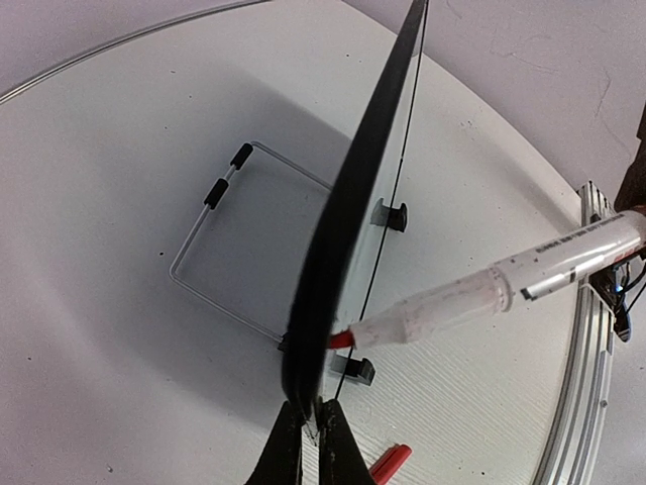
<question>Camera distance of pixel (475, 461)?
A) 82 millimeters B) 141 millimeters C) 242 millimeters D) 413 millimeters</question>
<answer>C</answer>
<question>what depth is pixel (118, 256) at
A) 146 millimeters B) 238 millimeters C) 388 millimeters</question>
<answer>B</answer>
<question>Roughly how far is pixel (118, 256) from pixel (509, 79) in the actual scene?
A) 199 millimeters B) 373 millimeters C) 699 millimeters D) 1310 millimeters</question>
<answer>C</answer>
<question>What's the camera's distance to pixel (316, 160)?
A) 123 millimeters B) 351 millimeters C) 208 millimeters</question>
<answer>B</answer>
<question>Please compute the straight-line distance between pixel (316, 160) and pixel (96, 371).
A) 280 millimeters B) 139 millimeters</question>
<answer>A</answer>
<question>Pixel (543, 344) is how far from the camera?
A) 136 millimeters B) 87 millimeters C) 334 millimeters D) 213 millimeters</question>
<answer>C</answer>
